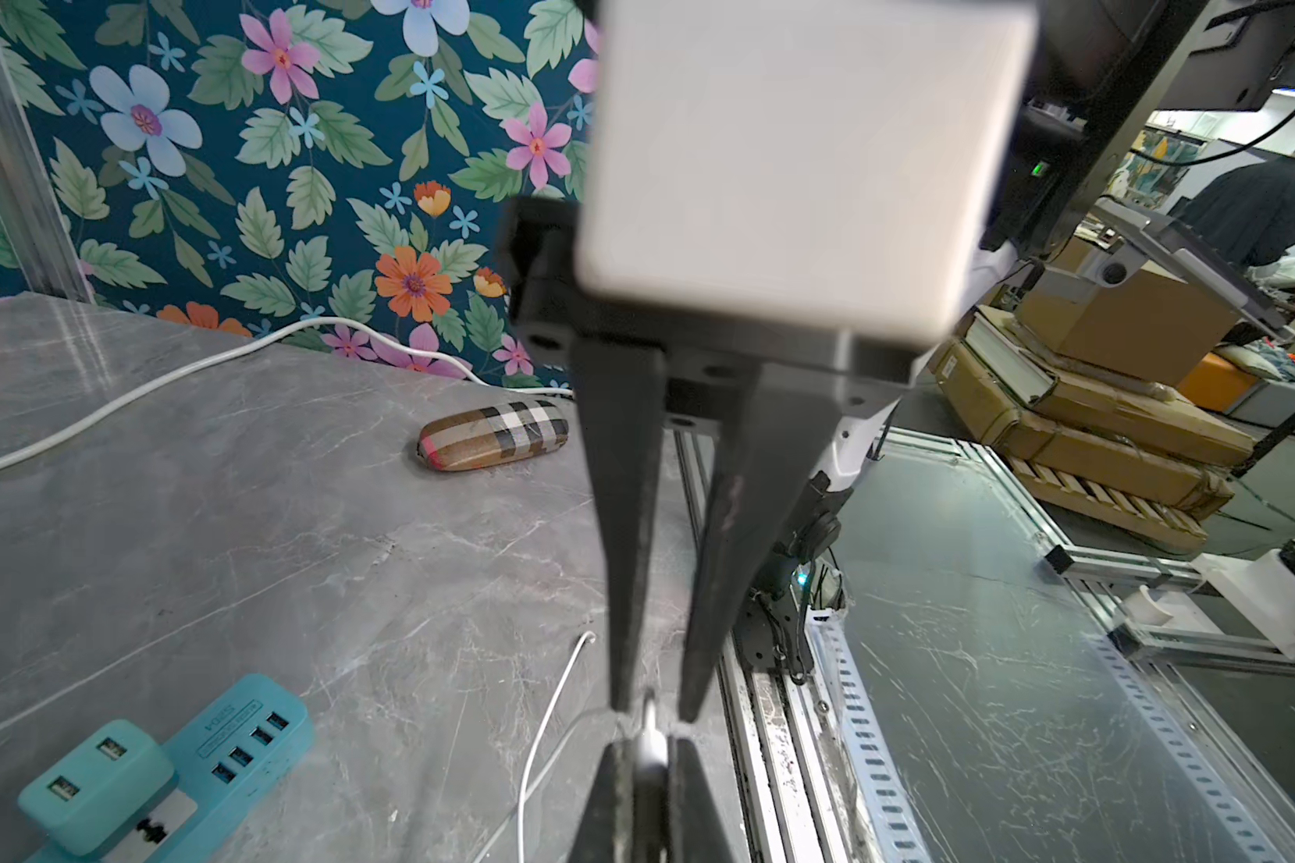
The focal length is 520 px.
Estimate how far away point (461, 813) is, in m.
0.330
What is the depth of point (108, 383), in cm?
50.2
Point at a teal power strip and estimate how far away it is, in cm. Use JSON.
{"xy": [254, 745], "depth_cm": 30.4}
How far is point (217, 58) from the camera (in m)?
0.498
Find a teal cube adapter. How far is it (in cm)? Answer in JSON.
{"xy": [94, 783], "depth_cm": 24.5}
